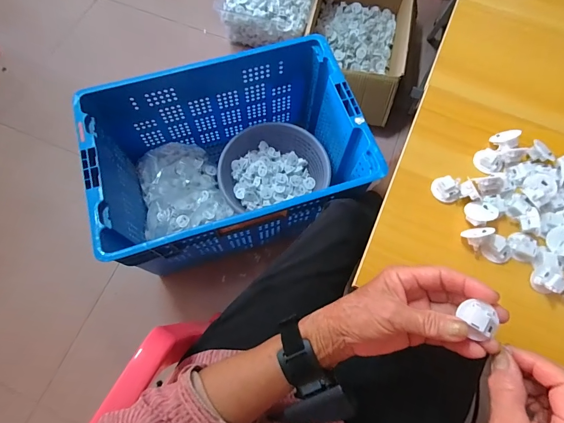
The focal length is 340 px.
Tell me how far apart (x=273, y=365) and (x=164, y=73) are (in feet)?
2.200

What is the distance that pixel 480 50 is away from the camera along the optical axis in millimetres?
488

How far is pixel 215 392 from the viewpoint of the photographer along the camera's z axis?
33.3 cm

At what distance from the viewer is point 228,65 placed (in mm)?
784

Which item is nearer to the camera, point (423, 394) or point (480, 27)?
point (423, 394)

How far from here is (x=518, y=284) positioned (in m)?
0.373

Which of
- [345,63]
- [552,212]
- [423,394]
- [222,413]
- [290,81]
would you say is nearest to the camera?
[222,413]

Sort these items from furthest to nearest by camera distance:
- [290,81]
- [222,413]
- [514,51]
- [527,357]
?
1. [290,81]
2. [514,51]
3. [222,413]
4. [527,357]

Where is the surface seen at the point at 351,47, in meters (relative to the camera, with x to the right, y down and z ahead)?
(0.235, -0.551, 1.131)

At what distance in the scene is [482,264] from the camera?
0.378 metres

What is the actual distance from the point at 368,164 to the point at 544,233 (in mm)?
362

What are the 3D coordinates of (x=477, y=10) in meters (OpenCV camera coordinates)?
(0.301, -0.310, 0.518)

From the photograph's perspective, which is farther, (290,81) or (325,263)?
(290,81)

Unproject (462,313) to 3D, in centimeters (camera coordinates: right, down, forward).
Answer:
(15.1, 8.5, 28.2)

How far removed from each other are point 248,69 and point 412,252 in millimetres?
621

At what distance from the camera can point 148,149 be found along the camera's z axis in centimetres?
93.3

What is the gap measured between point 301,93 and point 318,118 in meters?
0.084

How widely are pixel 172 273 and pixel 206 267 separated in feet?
0.294

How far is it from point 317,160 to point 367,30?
555mm

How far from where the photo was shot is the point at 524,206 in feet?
1.258

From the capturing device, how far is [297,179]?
0.951 m

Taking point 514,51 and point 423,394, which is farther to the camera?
point 514,51

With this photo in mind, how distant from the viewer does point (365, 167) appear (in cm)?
70.6
